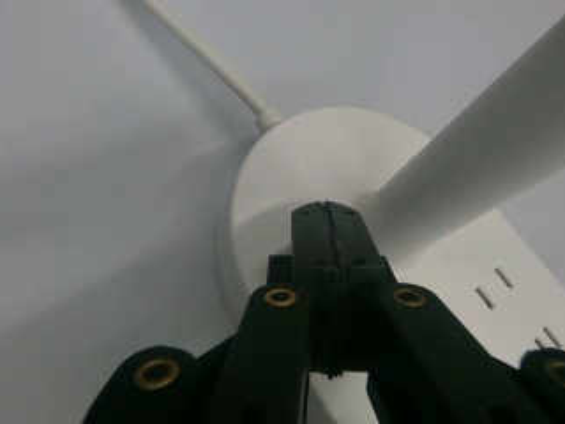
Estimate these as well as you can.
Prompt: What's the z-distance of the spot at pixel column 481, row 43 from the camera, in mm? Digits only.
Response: 252

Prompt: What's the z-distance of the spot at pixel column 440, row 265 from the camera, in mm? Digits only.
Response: 123

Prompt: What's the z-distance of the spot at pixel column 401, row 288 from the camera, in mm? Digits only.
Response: 74

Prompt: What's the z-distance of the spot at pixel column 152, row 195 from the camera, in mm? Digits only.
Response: 136

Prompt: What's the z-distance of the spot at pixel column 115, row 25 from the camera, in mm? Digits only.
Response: 164

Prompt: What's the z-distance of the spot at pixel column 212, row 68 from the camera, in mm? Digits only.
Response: 158

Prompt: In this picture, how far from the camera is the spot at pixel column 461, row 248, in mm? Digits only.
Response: 130

